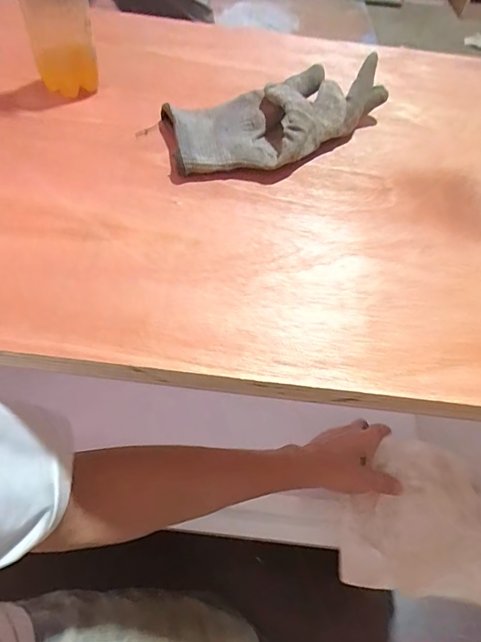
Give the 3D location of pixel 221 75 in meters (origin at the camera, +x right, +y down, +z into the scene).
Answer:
(-0.020, -0.263, 0.451)

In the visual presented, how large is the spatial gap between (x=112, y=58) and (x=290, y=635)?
2.674 feet

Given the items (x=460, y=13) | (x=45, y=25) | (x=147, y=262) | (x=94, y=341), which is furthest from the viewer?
(x=460, y=13)

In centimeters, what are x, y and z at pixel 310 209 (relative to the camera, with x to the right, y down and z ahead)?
(5.5, -8.7, 32.7)

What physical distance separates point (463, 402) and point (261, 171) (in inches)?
8.83

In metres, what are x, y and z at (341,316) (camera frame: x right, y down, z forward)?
(0.064, -0.003, 0.270)

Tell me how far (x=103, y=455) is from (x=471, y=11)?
263.2 cm

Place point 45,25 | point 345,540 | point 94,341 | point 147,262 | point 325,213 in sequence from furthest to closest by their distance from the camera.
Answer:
point 345,540, point 45,25, point 325,213, point 147,262, point 94,341

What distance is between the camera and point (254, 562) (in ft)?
2.26

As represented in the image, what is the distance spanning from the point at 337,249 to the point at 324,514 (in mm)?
359

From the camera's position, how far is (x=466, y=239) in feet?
1.05

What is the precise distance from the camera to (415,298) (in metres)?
0.28

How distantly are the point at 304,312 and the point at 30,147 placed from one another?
0.27 meters

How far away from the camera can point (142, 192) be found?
329mm

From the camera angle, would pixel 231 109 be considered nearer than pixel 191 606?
Yes

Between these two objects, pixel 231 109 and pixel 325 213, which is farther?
pixel 231 109

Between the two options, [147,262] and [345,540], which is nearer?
[147,262]

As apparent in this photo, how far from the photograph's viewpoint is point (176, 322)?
0.849ft

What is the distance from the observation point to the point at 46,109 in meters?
0.38

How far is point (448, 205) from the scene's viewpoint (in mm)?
340

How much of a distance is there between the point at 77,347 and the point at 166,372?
54 millimetres

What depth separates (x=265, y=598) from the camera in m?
0.67

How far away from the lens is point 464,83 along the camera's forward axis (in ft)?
1.55
